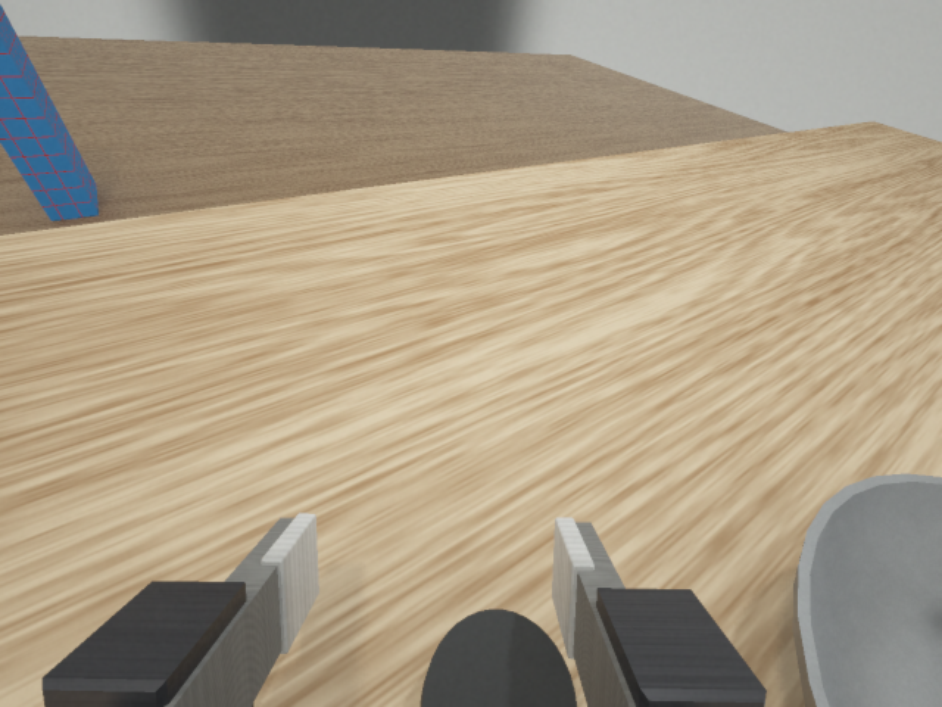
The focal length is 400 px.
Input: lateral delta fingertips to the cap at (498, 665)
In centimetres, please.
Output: That's 1.7 cm right.
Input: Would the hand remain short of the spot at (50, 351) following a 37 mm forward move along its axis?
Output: Yes.
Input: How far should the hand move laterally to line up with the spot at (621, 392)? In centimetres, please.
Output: Should be 8.5 cm right.
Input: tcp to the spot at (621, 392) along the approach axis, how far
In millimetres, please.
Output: The spot at (621, 392) is 92 mm ahead.
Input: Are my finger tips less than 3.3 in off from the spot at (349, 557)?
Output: Yes.
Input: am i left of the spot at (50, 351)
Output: No.
